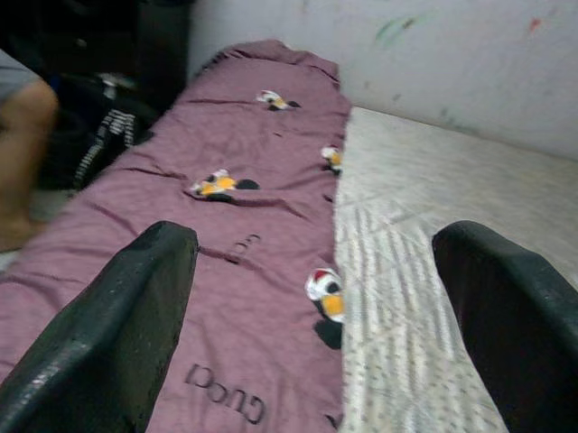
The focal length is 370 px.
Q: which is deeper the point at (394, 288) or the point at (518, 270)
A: point at (394, 288)
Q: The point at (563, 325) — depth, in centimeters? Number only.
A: 6.0
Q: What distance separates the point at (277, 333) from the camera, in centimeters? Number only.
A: 48.1
